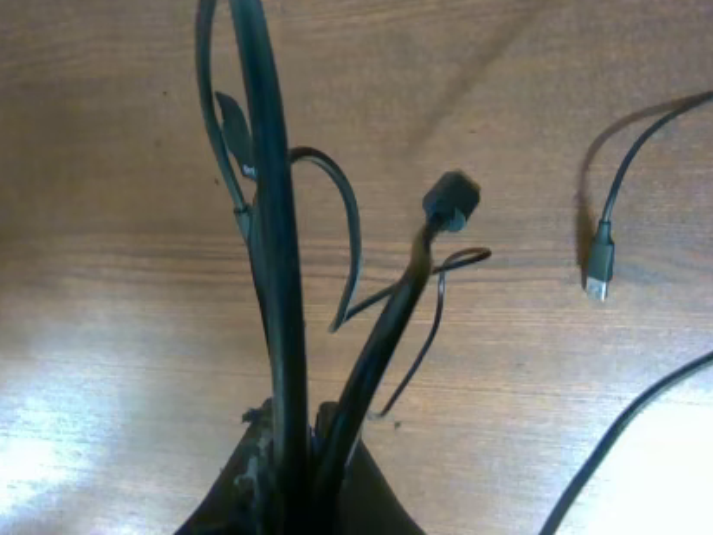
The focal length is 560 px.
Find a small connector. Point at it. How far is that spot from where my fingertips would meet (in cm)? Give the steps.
Where the fingertips would meet: at (305, 428), depth ≈ 9.5 cm
Small connector: at (601, 255), depth ≈ 34.3 cm
Forward = object depth − fingertip depth = 34.3 − 9.5 = 24.8 cm
Right of the fingertips ≈ 18.1 cm
Down from the fingertips ≈ -1.4 cm
Straight-line distance = √(forward² + right² + down²) = √(24.8² + 18.1² + (-1.4)²) = 30.7 cm
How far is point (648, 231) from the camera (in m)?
0.336
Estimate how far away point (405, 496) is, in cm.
39.2
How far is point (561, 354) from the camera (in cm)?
35.6
